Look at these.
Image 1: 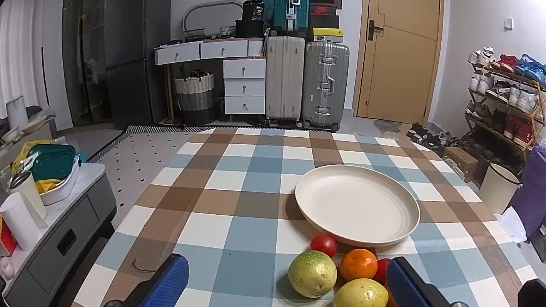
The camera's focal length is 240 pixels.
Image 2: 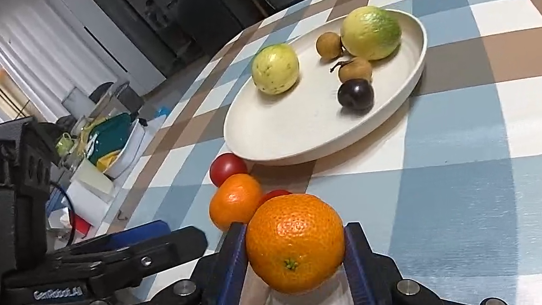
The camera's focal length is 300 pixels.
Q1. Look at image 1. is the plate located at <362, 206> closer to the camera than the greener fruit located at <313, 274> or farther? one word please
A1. farther

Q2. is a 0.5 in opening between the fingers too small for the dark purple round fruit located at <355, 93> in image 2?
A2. yes

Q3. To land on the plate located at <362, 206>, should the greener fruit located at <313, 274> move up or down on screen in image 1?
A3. up

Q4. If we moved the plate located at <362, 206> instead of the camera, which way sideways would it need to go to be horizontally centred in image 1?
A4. left

